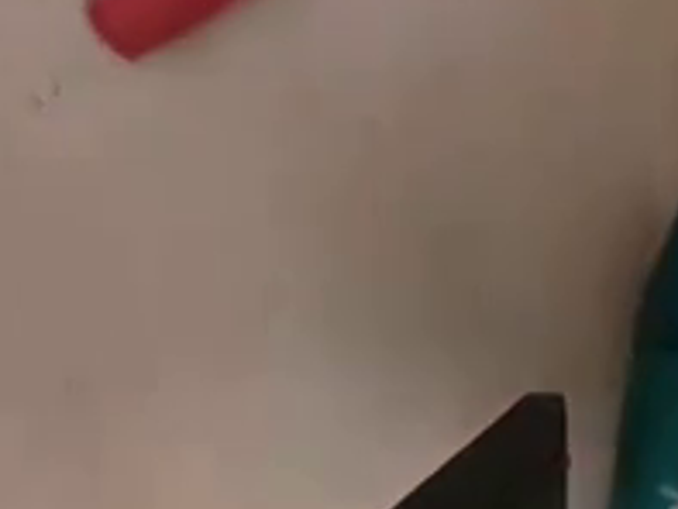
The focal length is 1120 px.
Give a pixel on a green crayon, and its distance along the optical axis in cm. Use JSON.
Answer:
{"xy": [652, 493], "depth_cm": 10.9}

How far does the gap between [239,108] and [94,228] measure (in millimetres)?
19

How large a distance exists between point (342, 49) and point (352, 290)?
0.93 inches

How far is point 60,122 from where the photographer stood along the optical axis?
0.11 m

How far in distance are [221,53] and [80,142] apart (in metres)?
0.02

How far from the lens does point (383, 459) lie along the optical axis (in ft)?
0.39

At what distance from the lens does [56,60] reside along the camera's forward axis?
112 millimetres

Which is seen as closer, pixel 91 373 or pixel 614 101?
pixel 614 101

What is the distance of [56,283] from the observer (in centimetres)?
11.9

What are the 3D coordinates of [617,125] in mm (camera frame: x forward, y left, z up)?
(101, -26, 12)

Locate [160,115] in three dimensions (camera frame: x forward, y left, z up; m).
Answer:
(0.111, 0.016, 0.013)

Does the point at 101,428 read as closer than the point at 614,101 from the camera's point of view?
No

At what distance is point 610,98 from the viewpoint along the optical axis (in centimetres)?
10.0

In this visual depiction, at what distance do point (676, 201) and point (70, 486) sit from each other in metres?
0.07

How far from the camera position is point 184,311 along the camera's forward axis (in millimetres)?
117

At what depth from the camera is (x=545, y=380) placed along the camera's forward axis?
11.1 centimetres

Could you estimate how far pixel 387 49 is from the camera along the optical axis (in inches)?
4.09
